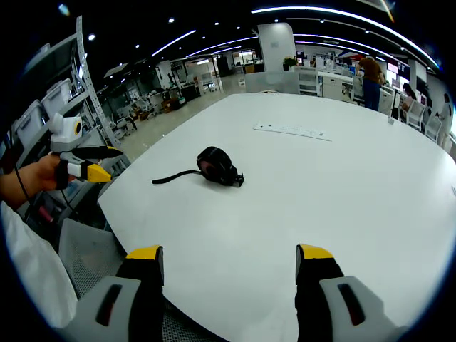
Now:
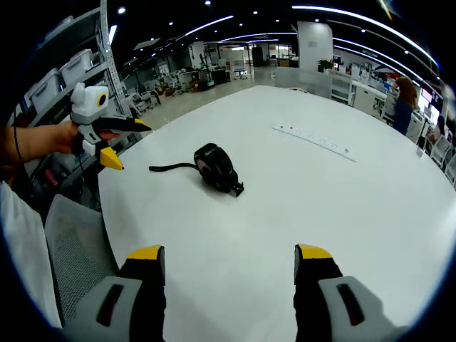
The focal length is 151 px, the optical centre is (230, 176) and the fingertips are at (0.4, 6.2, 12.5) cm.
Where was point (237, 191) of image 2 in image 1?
[239, 182]
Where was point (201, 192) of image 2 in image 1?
[207, 190]
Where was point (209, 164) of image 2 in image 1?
[213, 163]
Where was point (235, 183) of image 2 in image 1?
[236, 176]
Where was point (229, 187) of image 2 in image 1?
[232, 180]
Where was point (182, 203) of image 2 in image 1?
[193, 203]
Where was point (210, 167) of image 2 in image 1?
[214, 164]
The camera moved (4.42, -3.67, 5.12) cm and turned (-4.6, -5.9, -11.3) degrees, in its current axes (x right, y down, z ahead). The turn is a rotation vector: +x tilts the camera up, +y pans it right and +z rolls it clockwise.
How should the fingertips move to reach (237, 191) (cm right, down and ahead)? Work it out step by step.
In image 1: (239, 182)
Lens distortion: small
Without the rotation = (239, 182) rotated by (4.6, 5.9, 11.3) degrees = (254, 173)
Parallax in y = 173 - 191 = -18 px
Pixels from centre = 173 - 176 = -3 px
Depth = (focal length · move down - pixels from centre · move ahead) / parallax = (151 · (-3.67) - (-3) · 5.12) / (-18) = (-554.17 - (-15.36)) / (-18) = -538.81 / (-18) = 29.9 cm
Right of the camera = (x - centre x) · depth / focal length = (237 - 230) · 29.9 / 151 = 1.4 cm
Down from the camera = (y - centre y) · depth / focal length = (191 - 176) · 29.9 / 151 = 3.0 cm
From the fingertips = (right, down, depth) - fingertips = (1.4, 3.0, 29.9) - (0.4, 6.2, 12.5) = (1.0, -3.2, 17.4) cm
Between the fingers? no
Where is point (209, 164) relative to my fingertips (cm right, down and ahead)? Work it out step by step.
In image 1: (213, 163)
Lens distortion: small
Without the rotation = (213, 163) rotated by (4.6, 5.9, 11.3) degrees = (233, 149)
Parallax in x = 233 - 209 = 24 px
Pixels from centre = 233 - 230 = 3 px
Depth = (focal length · move right - pixels from centre · move ahead) / parallax = (151 · 4.42 - 3 · 5.12) / 24 = (667.42 - 15.36) / 24 = 652.06 / 24 = 27.2 cm
Right of the camera = (x - centre x) · depth / focal length = (209 - 230) · 27.2 / 151 = -3.8 cm
Down from the camera = (y - centre y) · depth / focal length = (164 - 176) · 27.2 / 151 = -2.2 cm
From the fingertips = (right, down, depth) - fingertips = (-3.8, -2.2, 27.2) - (0.4, 6.2, 12.5) = (-4.2, -8.4, 14.7) cm
Between the fingers? no
